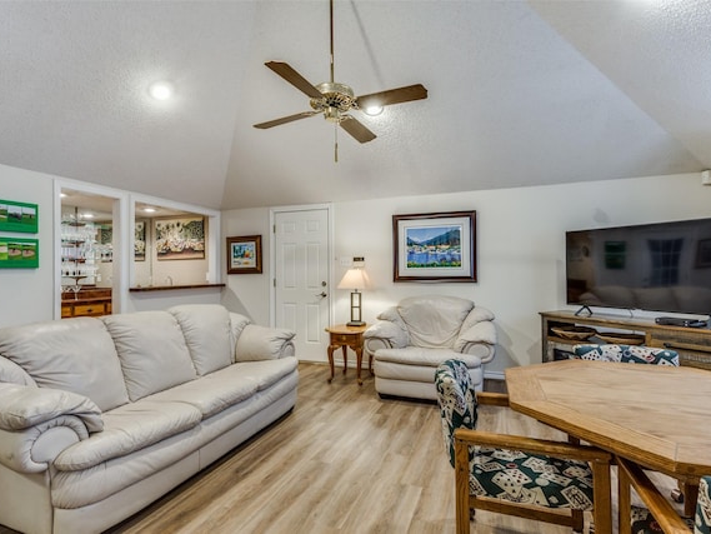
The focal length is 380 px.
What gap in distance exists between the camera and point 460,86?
332cm

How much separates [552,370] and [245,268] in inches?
172

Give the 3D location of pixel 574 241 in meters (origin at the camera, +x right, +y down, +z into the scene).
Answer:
(2.19, -0.25, 3.90)

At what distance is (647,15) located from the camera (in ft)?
7.37

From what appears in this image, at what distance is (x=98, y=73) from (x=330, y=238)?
2.96 m

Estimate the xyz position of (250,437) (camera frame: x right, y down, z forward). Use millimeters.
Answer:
(-773, 1245, 2747)

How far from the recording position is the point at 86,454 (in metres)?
1.60

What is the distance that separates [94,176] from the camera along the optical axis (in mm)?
3665

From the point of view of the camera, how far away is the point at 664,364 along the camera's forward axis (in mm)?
2112

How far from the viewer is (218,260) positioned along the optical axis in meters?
5.61

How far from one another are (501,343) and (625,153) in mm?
2230

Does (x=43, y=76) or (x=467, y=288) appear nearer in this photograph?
(x=43, y=76)

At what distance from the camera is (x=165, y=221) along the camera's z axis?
644 cm

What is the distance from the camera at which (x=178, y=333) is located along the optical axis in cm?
287

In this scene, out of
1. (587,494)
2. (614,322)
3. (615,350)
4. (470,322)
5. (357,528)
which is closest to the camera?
(587,494)

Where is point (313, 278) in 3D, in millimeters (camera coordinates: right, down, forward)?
(-583, 153, 5102)

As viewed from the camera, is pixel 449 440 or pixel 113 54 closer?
pixel 449 440

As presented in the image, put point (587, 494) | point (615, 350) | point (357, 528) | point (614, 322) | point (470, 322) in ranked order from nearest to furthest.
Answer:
point (587, 494)
point (357, 528)
point (615, 350)
point (614, 322)
point (470, 322)

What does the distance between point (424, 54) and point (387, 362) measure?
271cm

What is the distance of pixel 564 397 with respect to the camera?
60.7 inches

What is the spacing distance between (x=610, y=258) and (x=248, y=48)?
383cm

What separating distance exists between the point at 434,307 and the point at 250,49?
3.14 m

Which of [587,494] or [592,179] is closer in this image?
[587,494]
